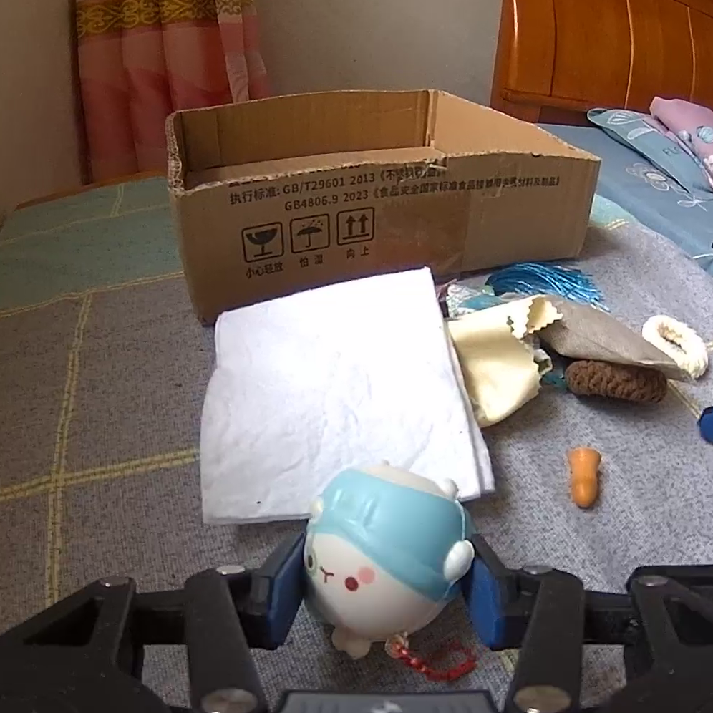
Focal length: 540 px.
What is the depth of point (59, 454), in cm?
20.4
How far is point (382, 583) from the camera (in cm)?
12.1
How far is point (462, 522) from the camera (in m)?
0.13
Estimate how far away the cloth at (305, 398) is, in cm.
20.2
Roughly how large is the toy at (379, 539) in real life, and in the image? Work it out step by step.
Actual size ~ 4.4 cm
Opposite edges: (346, 470), (421, 626)
Apparent size = sqrt((421 - 346)**2 + (626 - 470)**2) = 173 px
